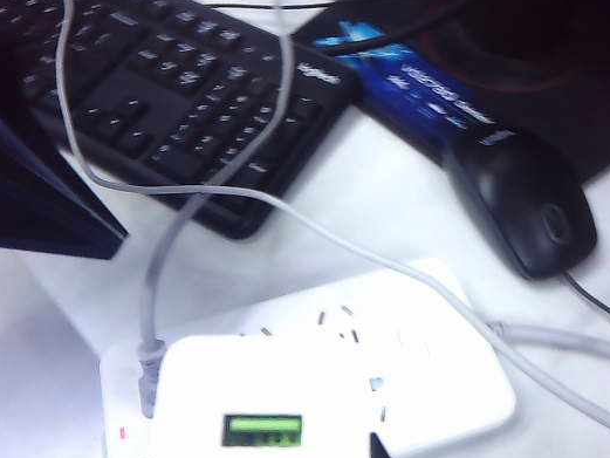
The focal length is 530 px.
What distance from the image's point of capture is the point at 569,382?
0.278m

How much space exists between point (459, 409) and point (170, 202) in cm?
21.2

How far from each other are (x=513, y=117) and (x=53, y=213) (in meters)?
0.303

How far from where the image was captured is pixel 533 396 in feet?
0.902

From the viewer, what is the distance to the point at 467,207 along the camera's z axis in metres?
0.341

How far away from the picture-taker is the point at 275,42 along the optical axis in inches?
15.80

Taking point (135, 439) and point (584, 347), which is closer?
point (135, 439)

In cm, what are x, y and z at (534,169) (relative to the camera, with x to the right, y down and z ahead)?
(13.2, -3.4, 30.3)

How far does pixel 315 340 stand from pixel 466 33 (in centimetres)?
38.6

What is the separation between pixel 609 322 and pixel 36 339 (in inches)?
14.07

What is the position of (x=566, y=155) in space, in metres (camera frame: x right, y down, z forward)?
(0.175, -0.049, 0.353)

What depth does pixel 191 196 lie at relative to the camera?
0.338m

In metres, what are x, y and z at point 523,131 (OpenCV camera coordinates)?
(0.132, -0.059, 0.320)

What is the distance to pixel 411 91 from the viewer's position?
38.5 cm

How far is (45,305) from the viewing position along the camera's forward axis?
1.229 ft

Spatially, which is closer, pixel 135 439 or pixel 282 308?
pixel 135 439

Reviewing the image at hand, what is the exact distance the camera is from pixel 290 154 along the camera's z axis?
13.70 inches

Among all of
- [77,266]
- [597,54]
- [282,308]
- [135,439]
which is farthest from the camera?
[597,54]

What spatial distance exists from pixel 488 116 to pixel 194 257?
0.222 meters

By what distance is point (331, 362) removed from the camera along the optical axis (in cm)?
9.0

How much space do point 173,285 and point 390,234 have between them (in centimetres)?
13.6

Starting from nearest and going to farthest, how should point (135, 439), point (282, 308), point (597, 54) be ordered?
1. point (135, 439)
2. point (282, 308)
3. point (597, 54)
